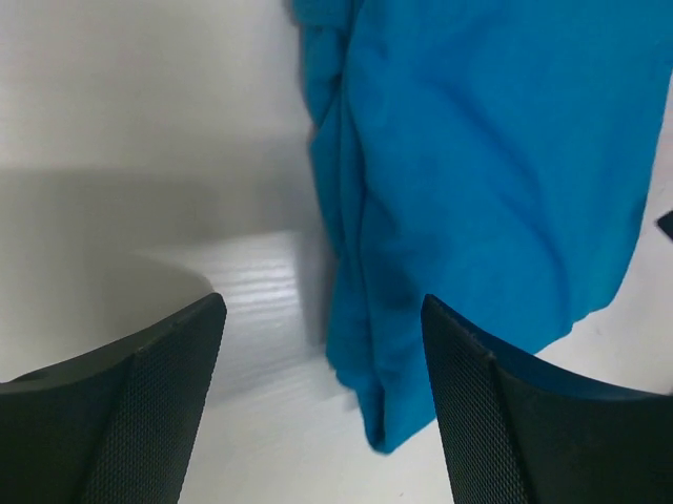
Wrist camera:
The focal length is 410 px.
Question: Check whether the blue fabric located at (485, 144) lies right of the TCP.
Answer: Yes.

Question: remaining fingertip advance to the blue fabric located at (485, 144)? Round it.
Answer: 6 centimetres.

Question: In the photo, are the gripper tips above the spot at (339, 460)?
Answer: Yes.

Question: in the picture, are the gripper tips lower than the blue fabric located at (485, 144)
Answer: Yes.

